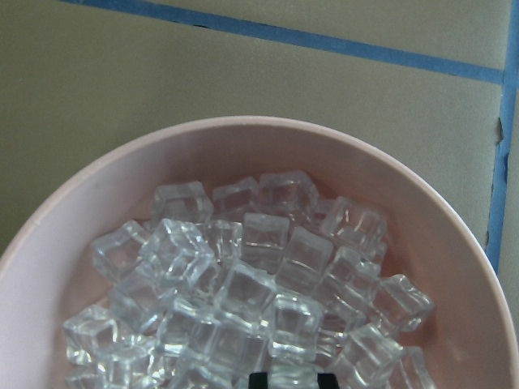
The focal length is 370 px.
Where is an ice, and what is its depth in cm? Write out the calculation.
Pixel: (116, 250)
Endpoints: (96, 267), (144, 230)
Size in pixels = √((144 − 96)² + (267 − 230)²) = 61 px
True size ≈ 2.8 cm
Distance from the camera = focal length × true size / size in pixels = 370 × 2.8 / 61 = 17.0 cm
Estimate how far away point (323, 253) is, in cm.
18.1
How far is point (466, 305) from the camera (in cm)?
15.9
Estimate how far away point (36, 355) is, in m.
0.16
